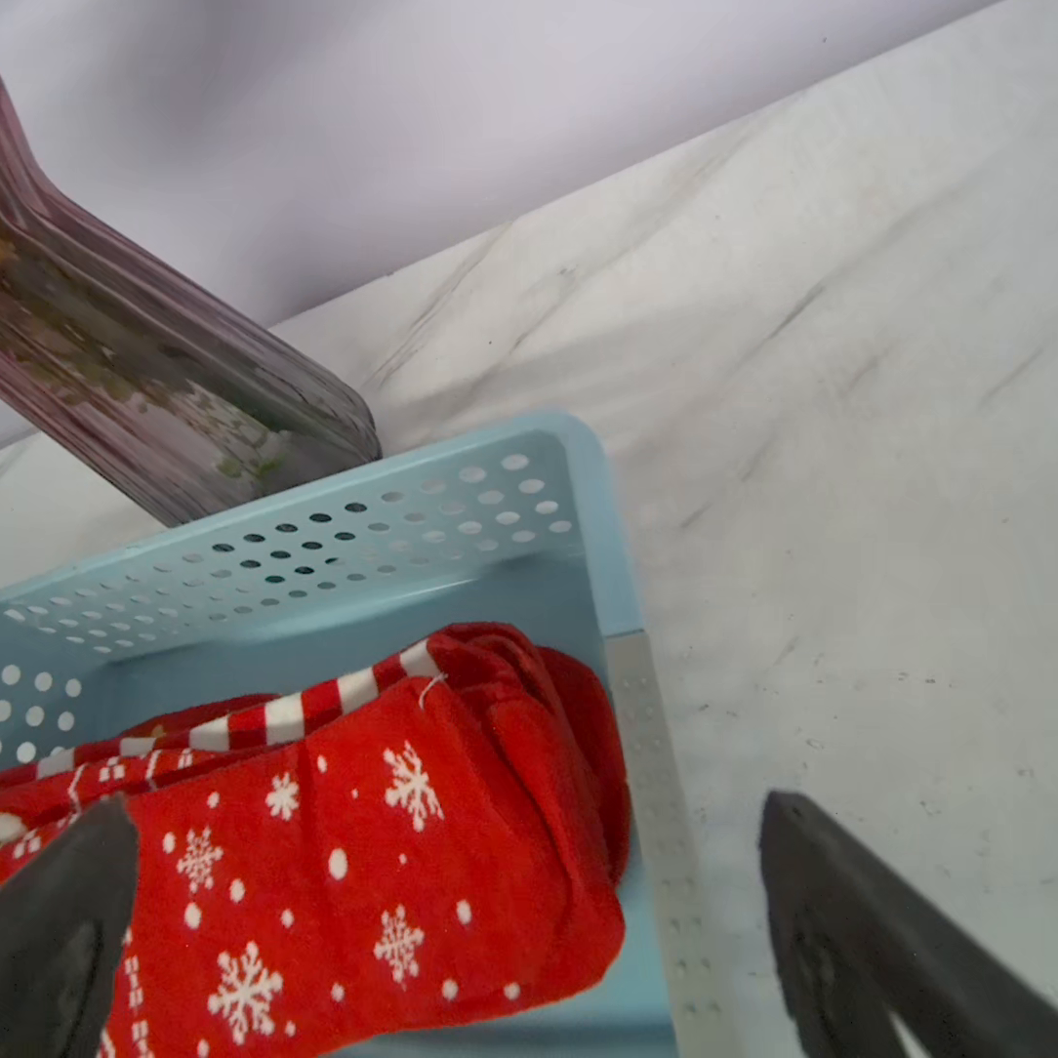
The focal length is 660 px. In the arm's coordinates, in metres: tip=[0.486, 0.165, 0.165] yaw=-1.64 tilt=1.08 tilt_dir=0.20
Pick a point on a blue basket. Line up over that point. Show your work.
Blue basket: at (291, 588)
Spot straight below the gripper: (651, 871)
Error right in the picture: about -0.125 m
Error up in the picture: about 0.095 m
Picture right, in the arm's axes = (cos(yaw), sin(yaw)) = (cos(-1.64), sin(-1.64)) = (-0.069, -0.998)
Picture up, in the arm's axes = (-sin(yaw), cos(yaw)) = (0.998, -0.069)
Move = error right * picture right + error up * picture up = -0.125 * (-0.069, -0.998) + 0.095 * (0.998, -0.069) = (0.103, 0.118) m
New position = tip + move = (0.486, 0.165) + (0.103, 0.118) = (0.589, 0.283) m
Length of the move = sqrt(0.103^2 + 0.118^2) = 0.157 m
Already lined up (within 0.02 m)? 0.157 >= 0.02, so no
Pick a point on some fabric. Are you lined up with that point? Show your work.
Fabric: at (383, 824)
Spot straight below the gripper: (651, 871)
Error right in the picture: about -0.068 m
Error up in the picture: about 0.009 m
Picture right, in the arm's axes = (cos(yaw), sin(yaw)) = (cos(-1.64), sin(-1.64)) = (-0.069, -0.998)
Picture up, in the arm's axes = (-sin(yaw), cos(yaw)) = (0.998, -0.069)
Move = error right * picture right + error up * picture up = -0.068 * (-0.069, -0.998) + 0.009 * (0.998, -0.069) = (0.014, 0.067) m
New position = tip + move = (0.486, 0.165) + (0.014, 0.067) = (0.500, 0.232) m
Length of the move = sqrt(0.014^2 + 0.067^2) = 0.068 m
Lined up (within 0.02 m)? 0.068 >= 0.02, so no
